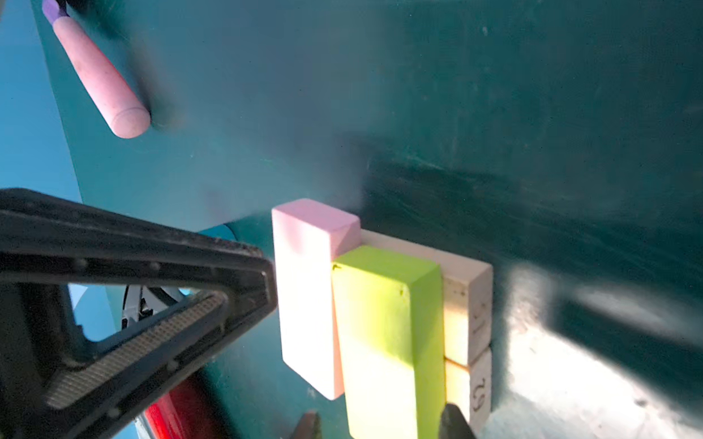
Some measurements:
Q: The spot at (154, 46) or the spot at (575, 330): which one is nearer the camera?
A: the spot at (575, 330)
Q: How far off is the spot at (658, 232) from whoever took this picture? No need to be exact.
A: 8 cm
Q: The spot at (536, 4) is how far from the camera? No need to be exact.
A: 8 cm
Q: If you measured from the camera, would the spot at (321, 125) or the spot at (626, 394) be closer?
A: the spot at (626, 394)
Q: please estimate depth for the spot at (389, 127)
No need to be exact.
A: 12 cm
